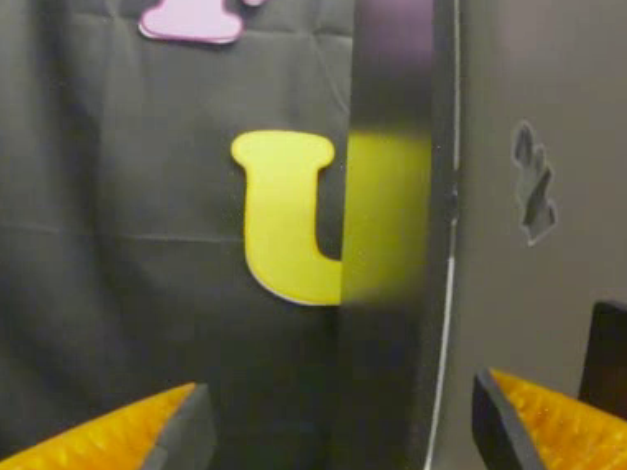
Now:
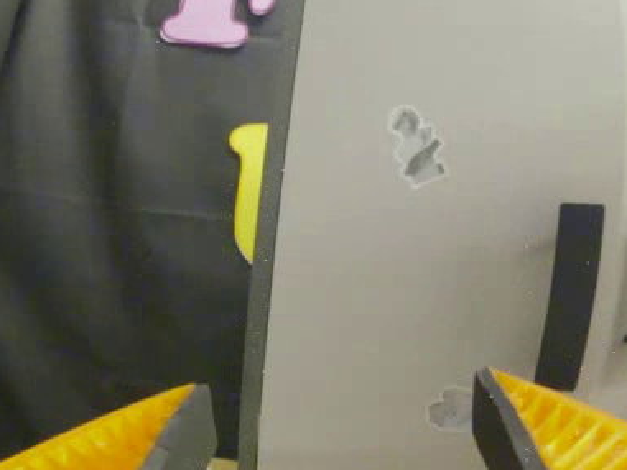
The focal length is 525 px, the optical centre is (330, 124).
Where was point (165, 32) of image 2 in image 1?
[145, 26]
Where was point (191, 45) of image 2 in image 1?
[177, 40]
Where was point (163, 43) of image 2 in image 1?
[144, 39]
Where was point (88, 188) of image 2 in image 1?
[67, 217]
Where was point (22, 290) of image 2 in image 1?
[1, 343]
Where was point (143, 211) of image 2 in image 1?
[138, 241]
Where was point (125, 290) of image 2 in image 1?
[125, 334]
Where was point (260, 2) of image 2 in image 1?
out of view
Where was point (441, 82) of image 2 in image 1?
hidden
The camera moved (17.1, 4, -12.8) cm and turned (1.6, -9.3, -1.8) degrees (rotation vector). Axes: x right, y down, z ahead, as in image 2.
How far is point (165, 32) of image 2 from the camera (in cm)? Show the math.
In image 1: (145, 26)
Lens distortion: too large to triangulate
Depth by eye ≈ 103.9 cm
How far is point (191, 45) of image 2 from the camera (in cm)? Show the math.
In image 1: (177, 40)
Lens distortion: too large to triangulate
Depth by eye ≈ 103.9 cm
